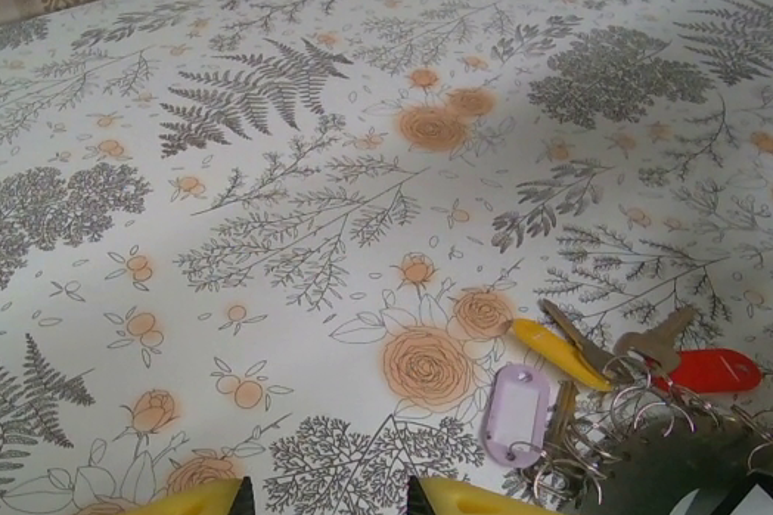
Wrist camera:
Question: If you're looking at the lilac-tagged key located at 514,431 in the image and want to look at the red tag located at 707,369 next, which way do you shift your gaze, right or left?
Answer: right

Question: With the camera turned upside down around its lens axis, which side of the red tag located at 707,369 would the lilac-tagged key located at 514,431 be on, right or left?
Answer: right

